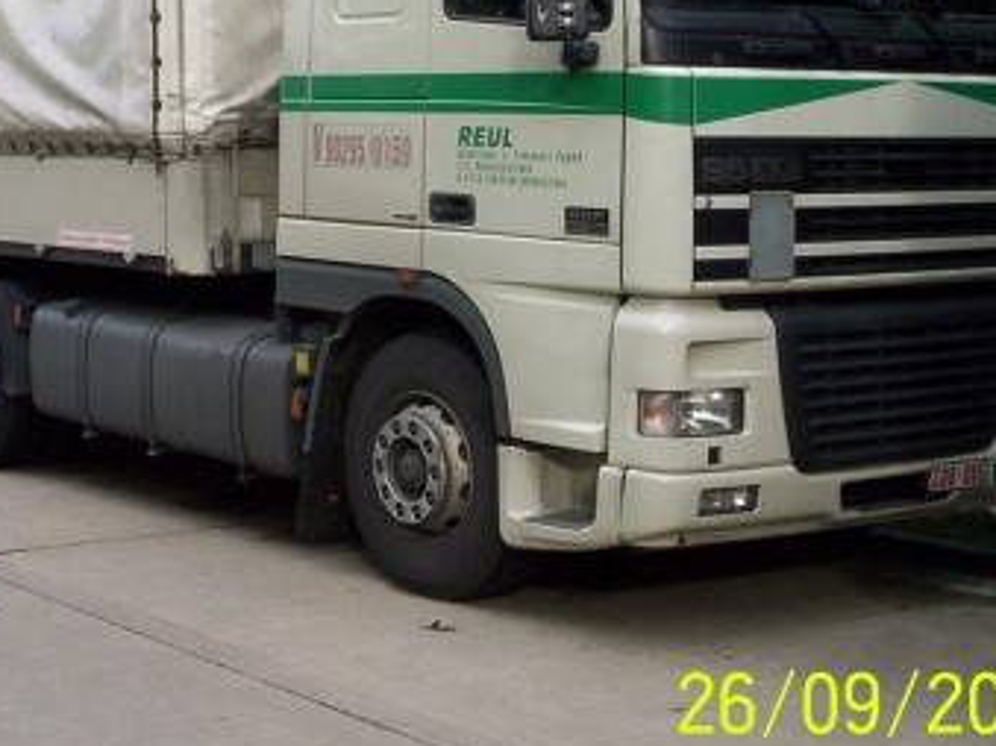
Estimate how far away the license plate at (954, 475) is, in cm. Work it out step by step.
Edges: (926, 481), (991, 471)
True span ~ 25.0 cm
Apparent span = sqrt((991 - 926)**2 + (481 - 471)**2) = 66 px
Focal length ~ 2060 px
Depth = focal length * true span / apparent span = 2060 * 25.0 / 66 = 780.3 cm
